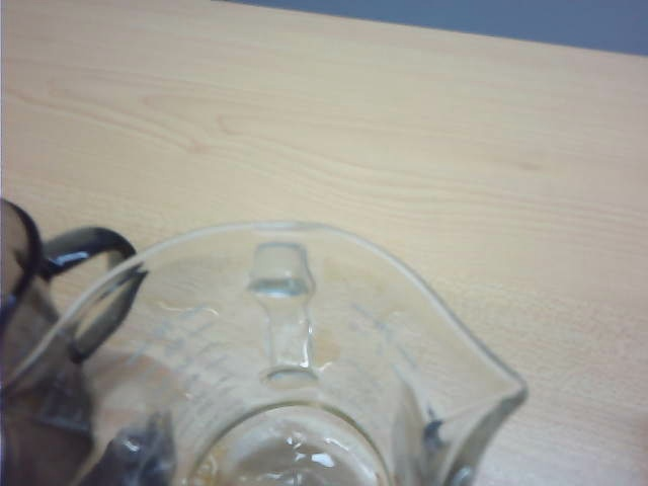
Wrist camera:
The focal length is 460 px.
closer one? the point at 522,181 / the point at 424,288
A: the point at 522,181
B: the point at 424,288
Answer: B: the point at 424,288
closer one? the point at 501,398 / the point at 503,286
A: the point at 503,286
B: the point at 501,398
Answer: B: the point at 501,398
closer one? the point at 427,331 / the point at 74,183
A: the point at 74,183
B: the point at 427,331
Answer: B: the point at 427,331
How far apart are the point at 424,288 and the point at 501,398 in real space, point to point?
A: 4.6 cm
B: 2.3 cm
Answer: A: 4.6 cm
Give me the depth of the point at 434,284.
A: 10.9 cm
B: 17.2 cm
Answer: B: 17.2 cm
